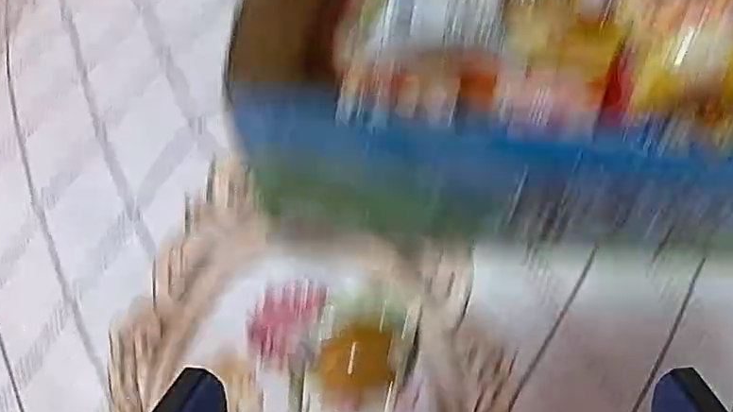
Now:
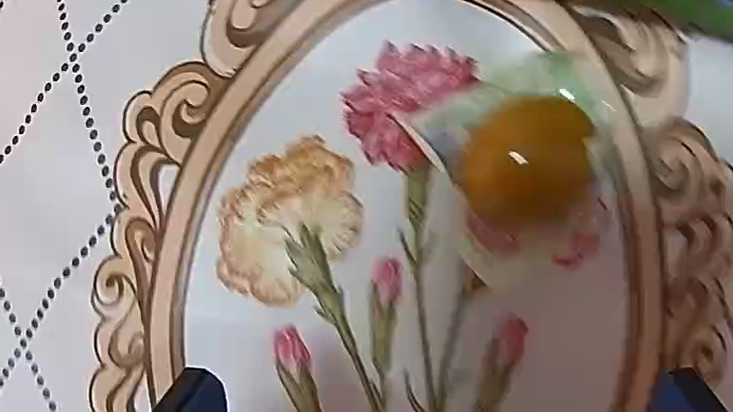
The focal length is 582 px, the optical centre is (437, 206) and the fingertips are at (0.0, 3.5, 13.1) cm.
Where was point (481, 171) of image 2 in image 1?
[333, 359]
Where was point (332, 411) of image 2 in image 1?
out of view
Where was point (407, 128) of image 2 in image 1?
[287, 337]
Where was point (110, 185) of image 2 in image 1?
[106, 384]
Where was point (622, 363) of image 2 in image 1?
out of view
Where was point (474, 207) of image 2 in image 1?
[332, 383]
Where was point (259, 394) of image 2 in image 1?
out of view
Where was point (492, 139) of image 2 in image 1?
[339, 338]
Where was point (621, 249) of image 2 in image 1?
[433, 405]
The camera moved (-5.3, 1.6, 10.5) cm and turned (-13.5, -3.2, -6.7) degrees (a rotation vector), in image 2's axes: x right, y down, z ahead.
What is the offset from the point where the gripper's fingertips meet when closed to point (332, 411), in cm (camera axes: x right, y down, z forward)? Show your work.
In image 1: out of view, so can't triangulate
Estimated depth ≈ 16.7 cm
Right of the camera ≈ -3.2 cm
Down from the camera ≈ 6.2 cm
From the fingertips = (right, down, depth) - fingertips = (-3.2, 6.2, 16.7) - (0.0, 3.5, 13.1) = (-3.2, 2.7, 3.6) cm
Is that point where the fingertips would close? no
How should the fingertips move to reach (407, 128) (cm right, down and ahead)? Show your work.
In image 1: (287, 337)
Lens distortion: too large to triangulate
Estimated depth ≈ 18.0 cm
Right of the camera = (x - centre x) * depth / focal length = (407 - 437) * 18.0 / 582 = -0.9 cm
Down from the camera = (y - centre y) * depth / focal length = (128 - 206) * 18.0 / 582 = -2.4 cm
From the fingertips = (right, down, depth) - fingertips = (-0.9, -2.4, 18.0) - (0.0, 3.5, 13.1) = (-0.9, -5.9, 4.9) cm
Is that point where the fingertips would close? no
